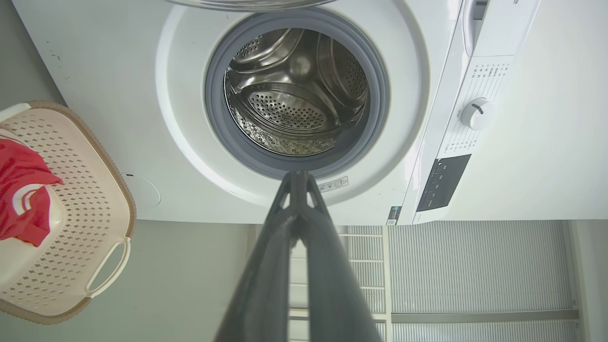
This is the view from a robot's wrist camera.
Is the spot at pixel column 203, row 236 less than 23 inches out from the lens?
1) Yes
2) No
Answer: 2)
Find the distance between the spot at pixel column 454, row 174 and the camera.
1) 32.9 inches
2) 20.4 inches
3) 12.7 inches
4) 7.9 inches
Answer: 2)
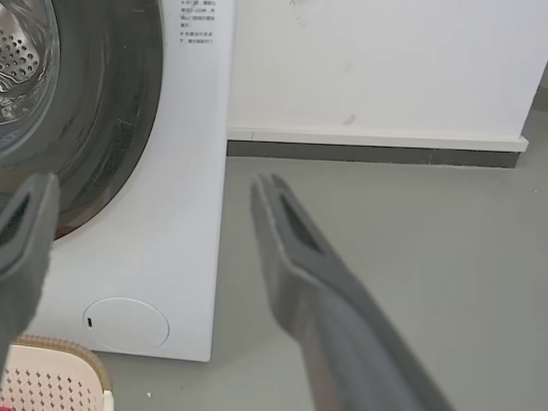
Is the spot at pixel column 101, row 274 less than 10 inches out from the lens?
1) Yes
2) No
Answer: 2)
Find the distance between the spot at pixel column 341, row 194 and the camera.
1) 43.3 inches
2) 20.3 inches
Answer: 1)
